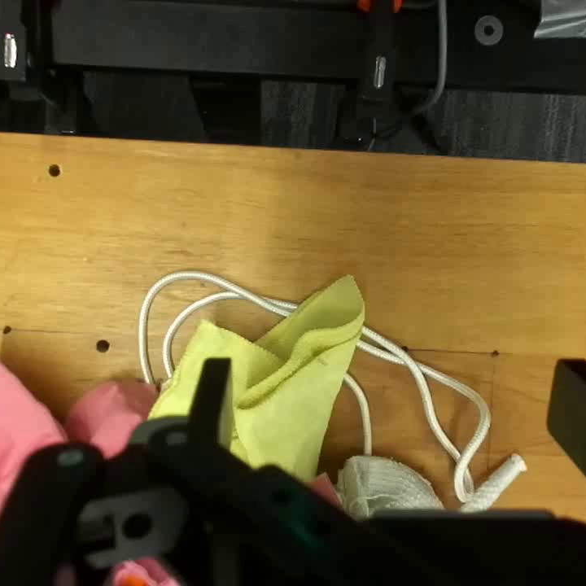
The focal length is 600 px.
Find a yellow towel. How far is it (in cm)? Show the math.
Pixel: (290, 367)
Opposite edges: (193, 336), (340, 383)
Size in pixels = sqrt((340 - 193)^2 + (383 - 336)^2) = 154 px
Physical size: about 10.2 cm
Depth = focal length * physical size / size in pixels = 600 * 10.2 / 154 = 39.7 cm
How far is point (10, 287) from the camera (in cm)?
43.6
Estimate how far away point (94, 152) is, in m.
0.434
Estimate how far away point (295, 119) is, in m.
1.248
